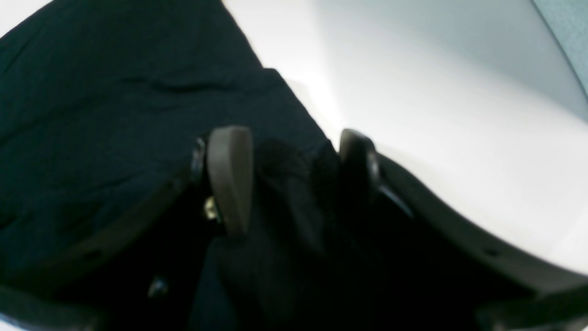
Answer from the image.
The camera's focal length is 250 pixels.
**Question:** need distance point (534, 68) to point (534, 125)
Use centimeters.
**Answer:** The distance from point (534, 68) to point (534, 125) is 3.4 centimeters.

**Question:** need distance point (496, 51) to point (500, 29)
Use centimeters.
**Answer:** The distance from point (496, 51) to point (500, 29) is 1.6 centimeters.

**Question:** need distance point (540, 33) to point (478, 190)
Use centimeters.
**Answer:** The distance from point (540, 33) to point (478, 190) is 10.3 centimeters.

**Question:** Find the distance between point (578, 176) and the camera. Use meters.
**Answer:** Relative to the camera, point (578, 176) sits at a depth of 0.108 meters.

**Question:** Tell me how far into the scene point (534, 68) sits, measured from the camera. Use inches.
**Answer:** The camera sees point (534, 68) at a depth of 5.0 inches.

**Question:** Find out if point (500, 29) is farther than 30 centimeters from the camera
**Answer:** no

